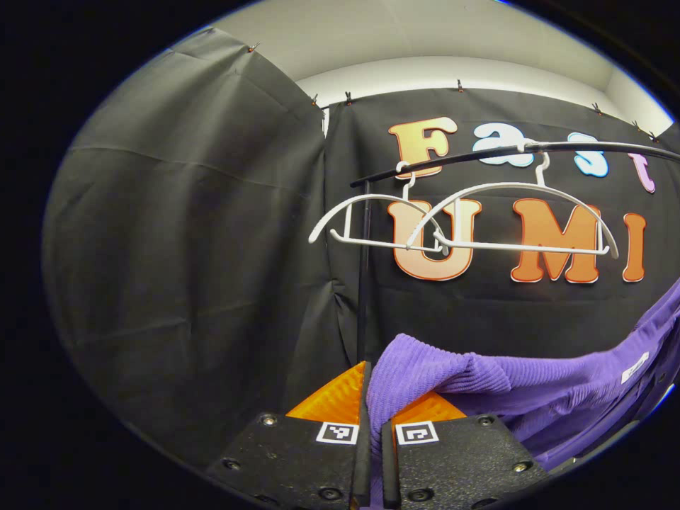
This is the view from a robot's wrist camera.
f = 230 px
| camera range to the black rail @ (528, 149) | 21.3 centimeters. |
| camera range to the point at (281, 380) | 68.4 centimeters. |
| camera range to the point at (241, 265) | 59.2 centimeters. |
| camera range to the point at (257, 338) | 62.0 centimeters. |
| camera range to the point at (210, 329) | 46.4 centimeters. |
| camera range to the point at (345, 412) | 7.8 centimeters. |
